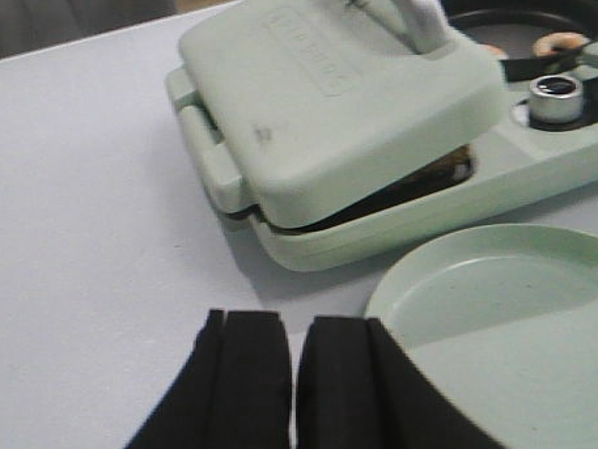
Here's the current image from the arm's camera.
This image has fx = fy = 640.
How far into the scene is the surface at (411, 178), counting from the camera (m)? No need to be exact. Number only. 0.39
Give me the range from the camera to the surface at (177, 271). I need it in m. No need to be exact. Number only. 0.45
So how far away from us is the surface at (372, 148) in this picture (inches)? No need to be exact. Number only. 14
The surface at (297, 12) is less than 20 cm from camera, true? nope
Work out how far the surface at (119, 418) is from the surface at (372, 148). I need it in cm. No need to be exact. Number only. 21
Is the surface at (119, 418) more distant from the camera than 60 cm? nope
